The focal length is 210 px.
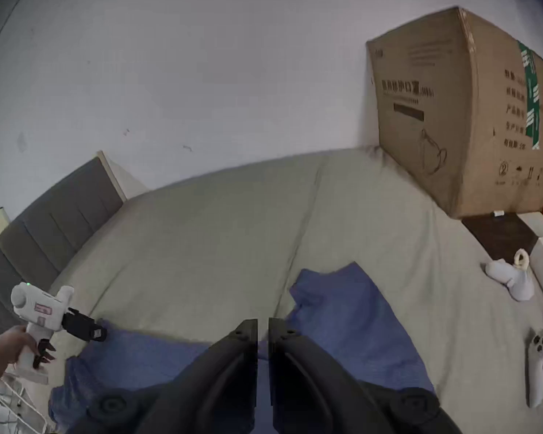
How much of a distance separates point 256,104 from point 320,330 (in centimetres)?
88.8

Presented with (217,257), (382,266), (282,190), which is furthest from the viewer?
(282,190)

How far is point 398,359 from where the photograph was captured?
0.653 ft

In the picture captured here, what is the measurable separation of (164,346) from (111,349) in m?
0.145

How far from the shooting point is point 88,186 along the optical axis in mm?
857

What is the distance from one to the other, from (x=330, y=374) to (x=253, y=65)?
98.5 centimetres

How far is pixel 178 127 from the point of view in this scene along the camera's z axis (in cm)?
91.0

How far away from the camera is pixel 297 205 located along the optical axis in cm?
56.5

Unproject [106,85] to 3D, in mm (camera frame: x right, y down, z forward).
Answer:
(-884, -757, 749)

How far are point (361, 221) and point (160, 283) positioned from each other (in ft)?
1.604

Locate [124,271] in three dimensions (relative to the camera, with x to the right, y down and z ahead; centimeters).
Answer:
(-42.9, 15.1, 48.9)

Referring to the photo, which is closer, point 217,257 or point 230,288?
point 230,288

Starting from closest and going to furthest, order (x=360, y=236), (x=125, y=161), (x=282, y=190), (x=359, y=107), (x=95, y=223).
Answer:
(x=360, y=236), (x=282, y=190), (x=359, y=107), (x=95, y=223), (x=125, y=161)

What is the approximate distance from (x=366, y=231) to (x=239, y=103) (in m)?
0.767

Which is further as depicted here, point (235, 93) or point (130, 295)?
point (235, 93)

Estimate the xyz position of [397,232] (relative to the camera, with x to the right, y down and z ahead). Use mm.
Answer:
(273, 28, 396)

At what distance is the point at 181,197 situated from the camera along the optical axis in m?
0.843

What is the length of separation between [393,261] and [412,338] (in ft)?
0.497

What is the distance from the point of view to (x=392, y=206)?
472 millimetres

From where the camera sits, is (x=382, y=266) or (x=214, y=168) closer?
(x=382, y=266)

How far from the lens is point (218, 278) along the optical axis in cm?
39.8

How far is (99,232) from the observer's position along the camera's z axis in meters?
0.829

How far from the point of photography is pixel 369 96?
0.764m
